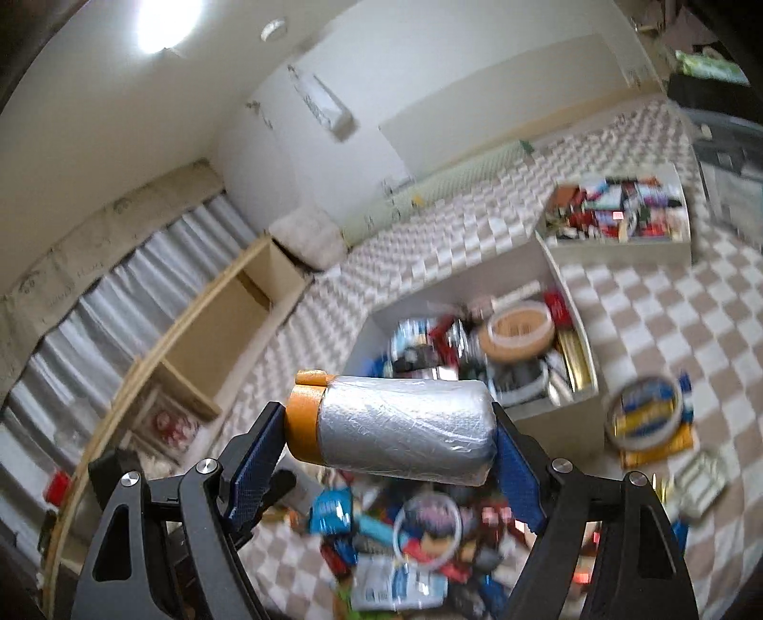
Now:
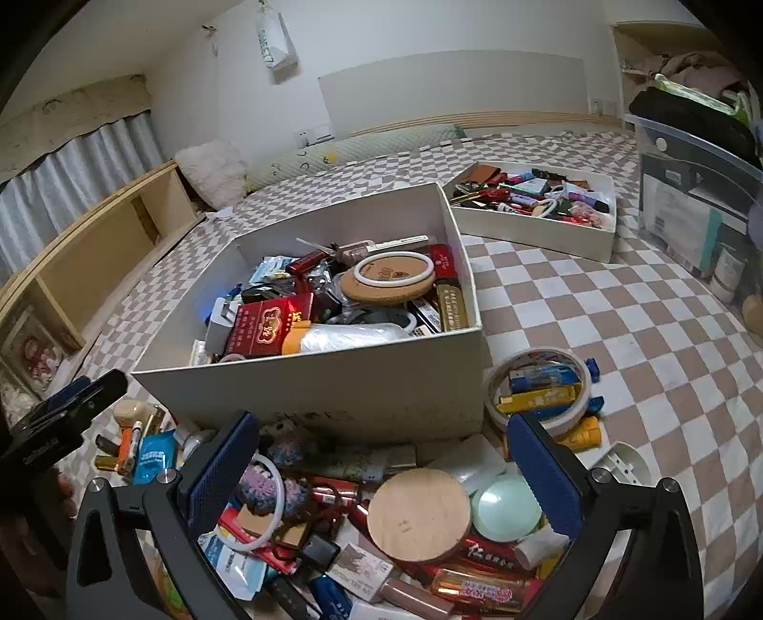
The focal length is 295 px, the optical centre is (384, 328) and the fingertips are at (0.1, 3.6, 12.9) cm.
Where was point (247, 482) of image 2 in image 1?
[428, 519]
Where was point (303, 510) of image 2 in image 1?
[474, 532]
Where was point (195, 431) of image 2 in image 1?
[370, 483]
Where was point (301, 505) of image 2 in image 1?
[473, 529]
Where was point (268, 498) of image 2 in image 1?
[447, 528]
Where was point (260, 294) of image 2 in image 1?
[409, 365]
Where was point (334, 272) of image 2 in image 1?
[468, 331]
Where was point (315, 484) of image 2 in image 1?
[482, 511]
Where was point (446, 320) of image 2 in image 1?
[569, 365]
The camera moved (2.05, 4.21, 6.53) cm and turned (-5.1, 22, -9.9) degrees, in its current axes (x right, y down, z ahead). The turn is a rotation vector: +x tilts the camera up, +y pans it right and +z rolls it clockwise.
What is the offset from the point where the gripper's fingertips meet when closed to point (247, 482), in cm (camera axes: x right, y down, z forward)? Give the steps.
Match in image 1: (428, 519)
Lens distortion: too large to triangulate
Depth by eye ~ 18.1 cm
Right of the camera ~ -10.3 cm
Down from the camera ~ 11.6 cm
Offset = (right, down, depth) - fingertips = (-10.3, 11.6, 18.1) - (0.1, 3.6, 12.9) = (-10.4, 8.0, 5.2) cm
Between the fingers? no
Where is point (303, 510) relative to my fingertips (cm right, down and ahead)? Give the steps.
Match in image 1: (474, 532)
Lens distortion: too large to triangulate
Depth by eye ~ 16.8 cm
Right of the camera ~ -5.6 cm
Down from the camera ~ 12.4 cm
Offset = (right, down, depth) - fingertips = (-5.6, 12.4, 16.8) - (0.1, 3.6, 12.9) = (-5.7, 8.8, 3.9) cm
Between the fingers? no
